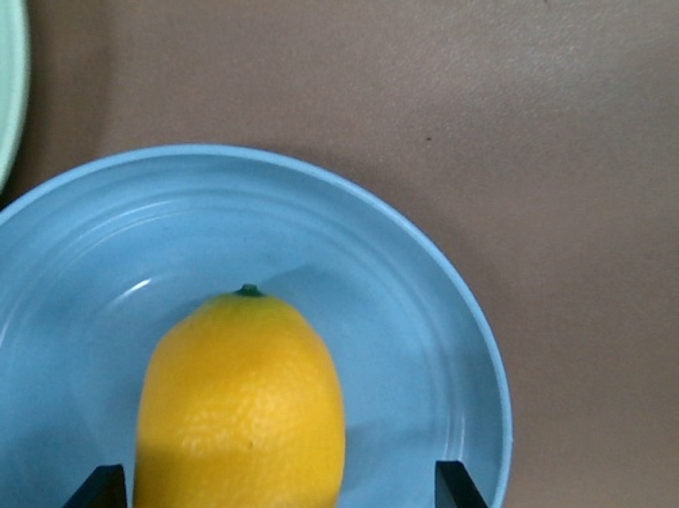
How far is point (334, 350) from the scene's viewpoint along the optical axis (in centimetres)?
17.7

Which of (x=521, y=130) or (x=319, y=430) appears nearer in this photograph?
(x=319, y=430)

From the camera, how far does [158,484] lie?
13.1cm

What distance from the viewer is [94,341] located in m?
0.174

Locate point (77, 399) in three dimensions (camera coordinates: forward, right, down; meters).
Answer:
(0.177, -0.092, 0.051)

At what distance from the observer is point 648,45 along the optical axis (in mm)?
170

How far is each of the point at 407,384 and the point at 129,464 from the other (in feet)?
0.344

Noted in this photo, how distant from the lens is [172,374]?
0.454ft

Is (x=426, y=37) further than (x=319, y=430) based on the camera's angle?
Yes

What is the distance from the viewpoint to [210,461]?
0.423 feet

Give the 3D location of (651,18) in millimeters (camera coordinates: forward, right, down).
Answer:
(169, 96, -73)

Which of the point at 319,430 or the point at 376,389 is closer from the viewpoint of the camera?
the point at 319,430

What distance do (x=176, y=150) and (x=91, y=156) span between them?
4.0 centimetres

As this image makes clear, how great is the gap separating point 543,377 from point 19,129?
186 millimetres

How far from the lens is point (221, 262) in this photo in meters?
0.172

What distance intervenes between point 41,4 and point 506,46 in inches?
5.74

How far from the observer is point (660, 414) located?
0.190 m

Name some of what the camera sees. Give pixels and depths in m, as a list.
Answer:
- lemon [240,441]: 0.131 m
- blue plate [421,307]: 0.170 m
